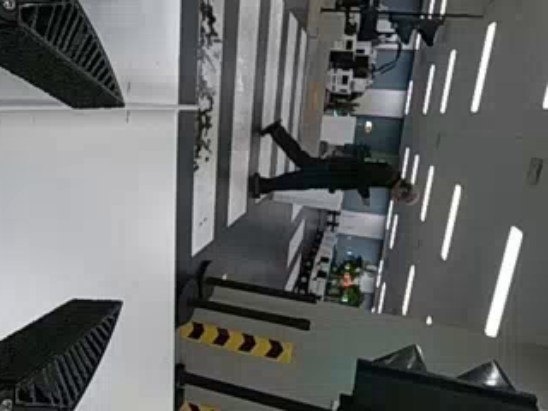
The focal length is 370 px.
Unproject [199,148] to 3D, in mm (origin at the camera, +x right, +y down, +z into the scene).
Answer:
(-510, -392, 2509)

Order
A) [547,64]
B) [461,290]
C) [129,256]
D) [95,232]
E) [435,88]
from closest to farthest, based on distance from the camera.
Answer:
[95,232], [129,256], [547,64], [461,290], [435,88]

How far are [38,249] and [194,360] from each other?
231.0 centimetres

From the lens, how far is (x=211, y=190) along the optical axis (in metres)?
2.831

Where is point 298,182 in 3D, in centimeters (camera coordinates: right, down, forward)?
(26.9, -25.8, 415.1)

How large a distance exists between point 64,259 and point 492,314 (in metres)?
4.508

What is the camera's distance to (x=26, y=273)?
0.357m

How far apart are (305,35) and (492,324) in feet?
15.138

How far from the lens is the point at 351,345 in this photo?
2.634 m

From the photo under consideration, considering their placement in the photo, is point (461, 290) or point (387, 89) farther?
point (387, 89)

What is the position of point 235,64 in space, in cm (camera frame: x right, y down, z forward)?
(-31.0, -112.9, 294.0)

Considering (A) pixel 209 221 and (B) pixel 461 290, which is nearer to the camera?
(A) pixel 209 221

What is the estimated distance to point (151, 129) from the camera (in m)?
0.538

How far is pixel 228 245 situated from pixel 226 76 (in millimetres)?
1504

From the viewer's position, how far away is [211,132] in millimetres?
2670

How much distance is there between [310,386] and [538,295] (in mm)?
2243

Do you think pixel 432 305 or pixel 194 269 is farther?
pixel 432 305

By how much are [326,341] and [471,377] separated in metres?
1.088

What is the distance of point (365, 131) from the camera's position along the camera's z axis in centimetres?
1345.0

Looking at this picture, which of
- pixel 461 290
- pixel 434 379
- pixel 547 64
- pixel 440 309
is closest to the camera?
pixel 434 379

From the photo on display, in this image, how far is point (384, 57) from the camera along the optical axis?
12.904 metres

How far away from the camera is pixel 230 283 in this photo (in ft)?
9.519

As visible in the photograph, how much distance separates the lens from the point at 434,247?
708.9cm
